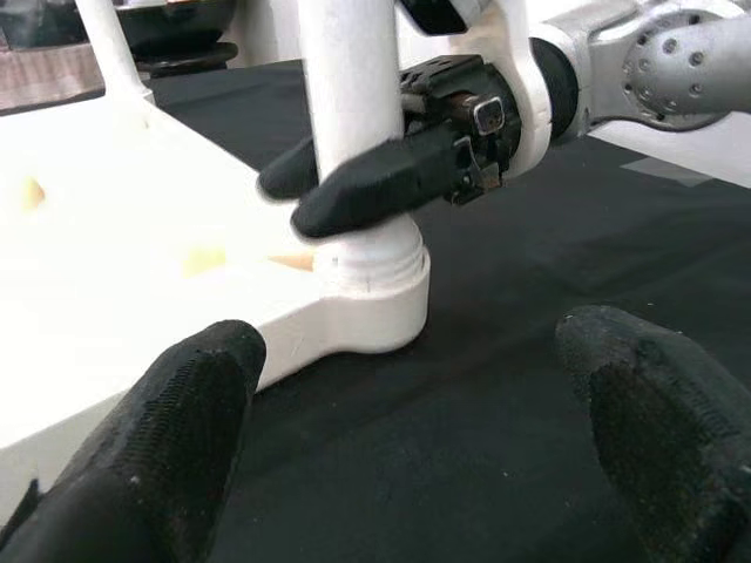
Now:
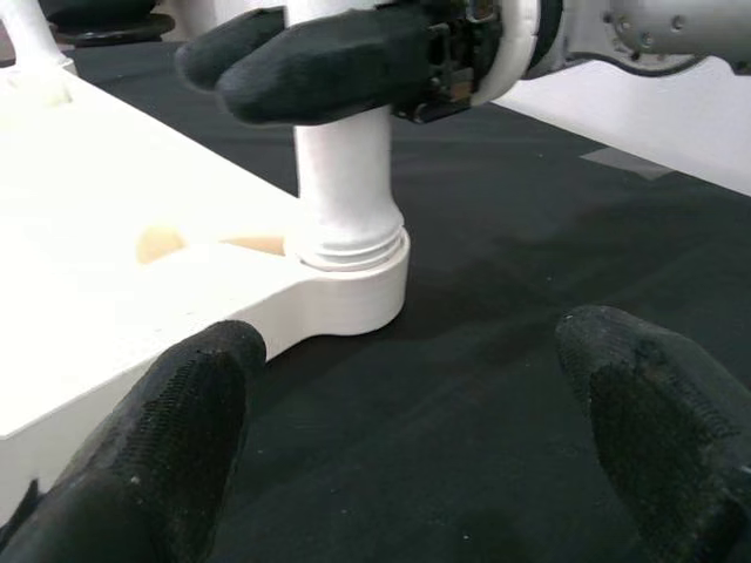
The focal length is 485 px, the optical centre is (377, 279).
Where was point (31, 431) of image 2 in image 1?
[91, 421]
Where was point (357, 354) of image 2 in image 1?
[385, 366]
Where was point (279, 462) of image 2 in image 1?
[306, 463]
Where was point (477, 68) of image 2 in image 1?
moved
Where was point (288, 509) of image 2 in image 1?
[310, 507]
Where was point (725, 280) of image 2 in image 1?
out of view
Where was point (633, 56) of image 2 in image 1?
moved
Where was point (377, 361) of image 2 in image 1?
[403, 373]
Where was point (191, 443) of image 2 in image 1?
on the gripper
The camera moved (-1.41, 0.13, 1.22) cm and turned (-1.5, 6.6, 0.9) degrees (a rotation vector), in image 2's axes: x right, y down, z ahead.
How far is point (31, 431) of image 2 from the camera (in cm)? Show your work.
Same point in image 1: (91, 421)
Lens distortion: small
Corrected for the turn = (91, 421) rotated by (1.5, -6.6, -0.9) degrees = (15, 423)
Disparity in x = 15 - 31 = -16 px
Pixels from centre = 15 - 377 = -362 px
Depth = (focal length · move right - pixels from centre · move ahead) / disparity = (485 · (-1.41) - (-362) · 1.22) / (-16) = (-683.85 - (-441.64)) / (-16) = -242.21 / (-16) = 15.1 cm
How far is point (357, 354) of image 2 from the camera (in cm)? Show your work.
Same point in image 1: (385, 366)
Lens distortion: small
Corrected for the turn = (385, 366) rotated by (1.5, -6.6, -0.9) degrees = (330, 354)
Disparity in x = 330 - 357 = -27 px
Pixels from centre = 330 - 377 = -47 px
Depth = (focal length · move right - pixels from centre · move ahead) / disparity = (485 · (-1.41) - (-47) · 1.22) / (-27) = (-683.85 - (-57.34)) / (-27) = -626.51 / (-27) = 23.2 cm
